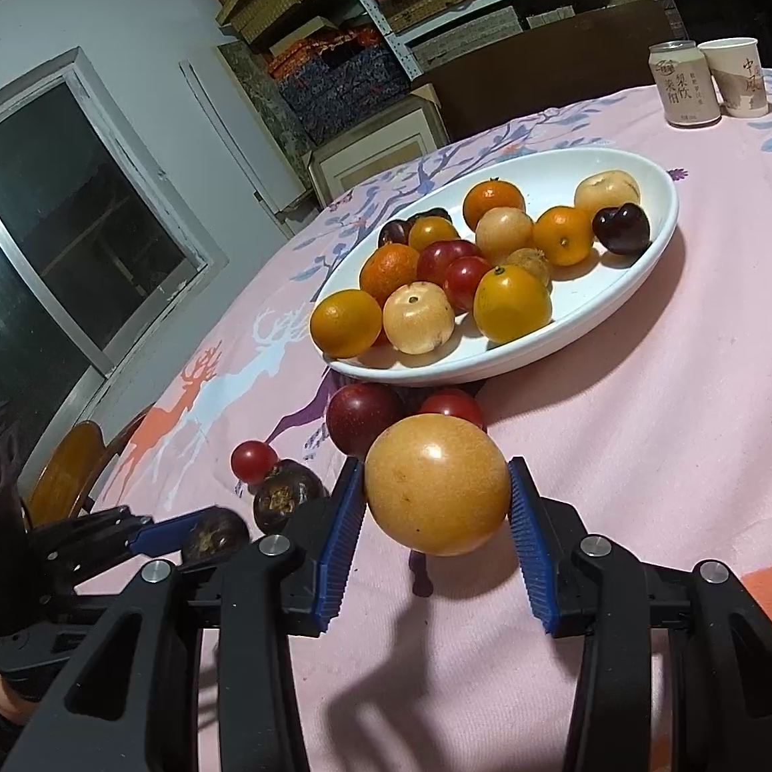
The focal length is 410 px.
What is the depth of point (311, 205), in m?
1.634
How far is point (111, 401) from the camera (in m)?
0.993
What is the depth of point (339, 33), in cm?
138.9
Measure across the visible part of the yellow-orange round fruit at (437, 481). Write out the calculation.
Real span ~ 4.1 cm
Edges: (437, 413), (437, 556)
Span in pixels = 556 - 413 = 143 px
